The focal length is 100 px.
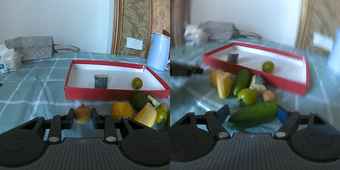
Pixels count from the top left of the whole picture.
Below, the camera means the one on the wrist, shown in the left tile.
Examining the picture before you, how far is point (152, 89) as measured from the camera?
0.272 metres

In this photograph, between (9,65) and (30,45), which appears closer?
(9,65)

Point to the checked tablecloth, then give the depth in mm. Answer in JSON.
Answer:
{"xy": [18, 91], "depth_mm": 225}

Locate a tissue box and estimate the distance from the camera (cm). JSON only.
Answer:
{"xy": [6, 62], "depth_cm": 30.7}

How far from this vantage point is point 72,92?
0.204 meters

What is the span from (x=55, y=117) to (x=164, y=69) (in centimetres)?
69.9

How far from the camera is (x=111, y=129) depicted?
7.2 cm

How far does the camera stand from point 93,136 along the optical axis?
14.1cm

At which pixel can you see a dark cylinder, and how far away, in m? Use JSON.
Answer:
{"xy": [101, 81], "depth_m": 0.238}

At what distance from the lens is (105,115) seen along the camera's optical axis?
10.2cm

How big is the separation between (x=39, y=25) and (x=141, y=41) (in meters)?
0.863

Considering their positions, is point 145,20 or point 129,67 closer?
point 129,67

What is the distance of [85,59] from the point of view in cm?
47.5

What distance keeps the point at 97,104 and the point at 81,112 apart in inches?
3.26

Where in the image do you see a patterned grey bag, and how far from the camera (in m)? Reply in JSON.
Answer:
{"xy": [31, 48], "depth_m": 0.427}

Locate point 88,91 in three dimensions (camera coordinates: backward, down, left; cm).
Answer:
(-20.2, 1.3, -0.7)

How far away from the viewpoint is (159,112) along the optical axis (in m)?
0.152

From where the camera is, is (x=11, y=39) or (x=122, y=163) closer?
(x=122, y=163)

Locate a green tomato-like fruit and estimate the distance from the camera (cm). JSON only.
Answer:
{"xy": [137, 83], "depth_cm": 25.5}

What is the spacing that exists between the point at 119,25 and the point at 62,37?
448 millimetres

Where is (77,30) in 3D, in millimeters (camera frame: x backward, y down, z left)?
(-687, -428, 58)

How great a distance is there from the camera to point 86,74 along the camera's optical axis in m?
0.328

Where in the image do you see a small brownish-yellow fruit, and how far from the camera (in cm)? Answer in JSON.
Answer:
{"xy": [82, 115], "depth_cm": 13.2}
